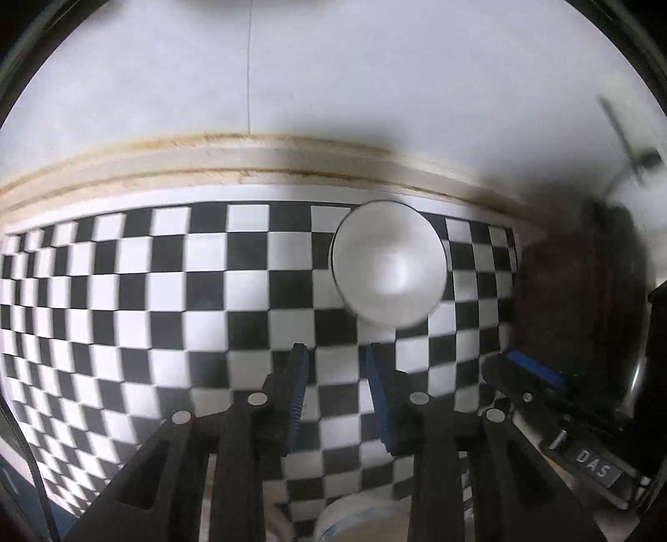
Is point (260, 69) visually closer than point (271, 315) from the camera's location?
Yes

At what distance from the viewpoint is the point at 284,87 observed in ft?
0.476

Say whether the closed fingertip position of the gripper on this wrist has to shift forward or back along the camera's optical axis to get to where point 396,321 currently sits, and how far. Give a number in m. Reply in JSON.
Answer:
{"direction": "forward", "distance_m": 0.081}

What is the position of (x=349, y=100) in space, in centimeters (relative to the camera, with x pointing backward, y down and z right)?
(-16.2, -14.2, 1.1)

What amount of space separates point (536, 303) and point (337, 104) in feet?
1.056

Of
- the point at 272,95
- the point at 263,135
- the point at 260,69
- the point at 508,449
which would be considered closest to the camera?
the point at 508,449

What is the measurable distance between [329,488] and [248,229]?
307mm

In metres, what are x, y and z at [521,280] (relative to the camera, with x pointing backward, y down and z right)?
(-0.296, -0.004, 0.267)

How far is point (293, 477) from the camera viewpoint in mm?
223

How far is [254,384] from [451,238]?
11.53 inches

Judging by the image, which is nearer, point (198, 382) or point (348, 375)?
point (198, 382)

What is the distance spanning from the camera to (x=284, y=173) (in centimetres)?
25.7

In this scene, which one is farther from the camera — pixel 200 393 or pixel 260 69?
pixel 200 393

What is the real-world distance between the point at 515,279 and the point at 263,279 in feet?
1.150

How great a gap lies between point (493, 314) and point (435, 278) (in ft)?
0.545

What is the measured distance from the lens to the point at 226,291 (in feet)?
0.758

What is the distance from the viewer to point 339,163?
24.7 centimetres

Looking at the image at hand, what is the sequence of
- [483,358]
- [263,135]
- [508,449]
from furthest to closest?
[483,358]
[263,135]
[508,449]

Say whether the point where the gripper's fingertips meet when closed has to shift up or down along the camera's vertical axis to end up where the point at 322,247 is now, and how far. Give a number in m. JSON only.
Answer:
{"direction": "up", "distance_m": 0.072}

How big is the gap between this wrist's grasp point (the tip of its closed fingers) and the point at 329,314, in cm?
12.5

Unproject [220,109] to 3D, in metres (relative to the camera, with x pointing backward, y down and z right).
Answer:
(-0.158, -0.142, -0.094)

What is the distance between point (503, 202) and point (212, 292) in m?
0.407

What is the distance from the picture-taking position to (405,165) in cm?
25.2

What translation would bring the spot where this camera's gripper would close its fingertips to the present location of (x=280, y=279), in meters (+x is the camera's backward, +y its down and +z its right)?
(-0.116, -0.038, -0.054)

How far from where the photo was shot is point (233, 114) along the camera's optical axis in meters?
0.168

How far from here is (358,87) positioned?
0.147 m

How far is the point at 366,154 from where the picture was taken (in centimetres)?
23.8
